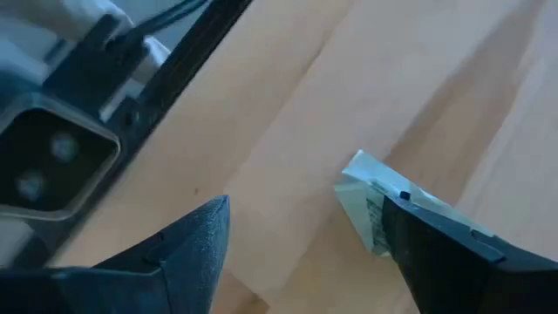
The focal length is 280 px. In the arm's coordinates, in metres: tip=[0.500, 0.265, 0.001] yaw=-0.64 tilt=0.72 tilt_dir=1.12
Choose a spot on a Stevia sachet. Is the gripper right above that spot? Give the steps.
Stevia sachet: at (376, 208)
Going straight down, the gripper lands at: (310, 206)
Gap right in the picture ≈ 0.022 m
Gap up in the picture ≈ -0.003 m
Picture right, in the arm's axes = (cos(yaw), sin(yaw)) = (cos(-0.64), sin(-0.64)) = (0.802, -0.597)
Picture up, in the arm's axes = (-sin(yaw), cos(yaw)) = (0.597, 0.802)
Move = gap right × picture right + gap up × picture up = 0.022 × (0.802, -0.597) + (-0.003) × (0.597, 0.802) = (0.016, -0.016) m
Goal = tip + move = (0.500, 0.265) + (0.016, -0.016) = (0.516, 0.249) m
Distance to move = √(0.016² + (-0.016)²) = 0.023 m
Lined up (within 0.02 m)? 0.023 ≥ 0.02, so no
